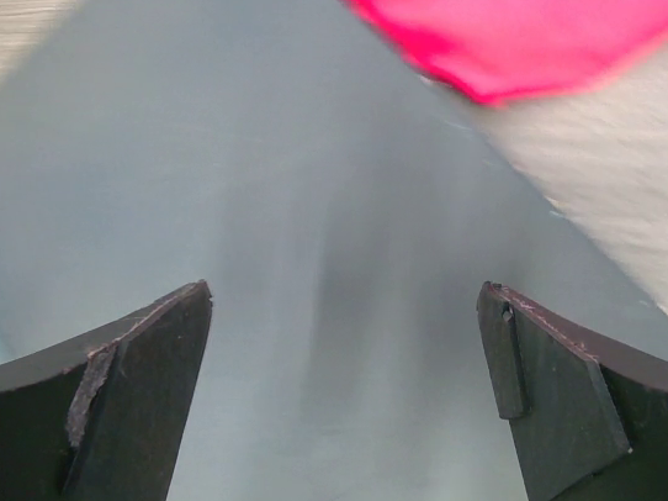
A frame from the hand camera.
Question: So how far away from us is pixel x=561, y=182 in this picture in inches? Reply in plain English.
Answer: Along the camera's viewing axis, pixel x=561, y=182 is 9.7 in out.

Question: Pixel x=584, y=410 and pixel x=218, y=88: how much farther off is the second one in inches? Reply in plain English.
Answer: Along the optical axis, pixel x=218, y=88 is offset behind pixel x=584, y=410 by 7.2 in.

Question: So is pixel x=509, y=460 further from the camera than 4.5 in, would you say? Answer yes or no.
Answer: yes

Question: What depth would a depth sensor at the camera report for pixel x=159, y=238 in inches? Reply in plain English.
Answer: Pixel x=159, y=238 has a depth from the camera of 10.4 in.

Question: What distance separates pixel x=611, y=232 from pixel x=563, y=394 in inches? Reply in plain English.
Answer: The straight-line distance between pixel x=611, y=232 and pixel x=563, y=394 is 7.1 in.

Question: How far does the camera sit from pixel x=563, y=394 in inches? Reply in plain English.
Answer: The distance from the camera to pixel x=563, y=394 is 3.6 in.

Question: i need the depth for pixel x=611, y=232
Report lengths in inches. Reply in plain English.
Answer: Measured from the camera, pixel x=611, y=232 is 9.4 in away.

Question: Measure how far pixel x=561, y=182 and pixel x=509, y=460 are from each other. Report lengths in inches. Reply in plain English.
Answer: In the real scene, pixel x=561, y=182 and pixel x=509, y=460 are separated by 5.5 in, point to point.

